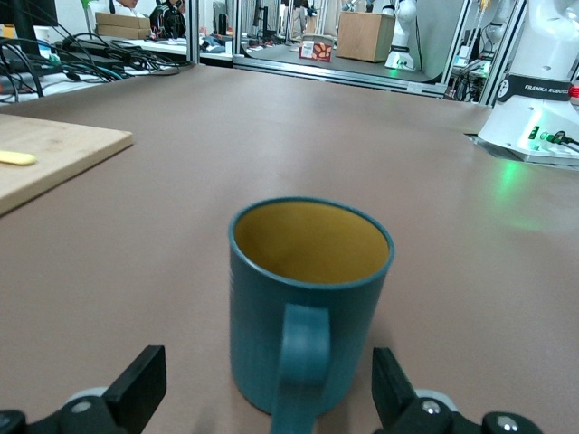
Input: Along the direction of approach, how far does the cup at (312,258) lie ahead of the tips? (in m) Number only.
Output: 0.052
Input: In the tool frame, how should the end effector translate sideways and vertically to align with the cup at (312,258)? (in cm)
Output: 2.3 right, 3.5 up
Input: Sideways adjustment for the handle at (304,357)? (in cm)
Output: 1.5 right
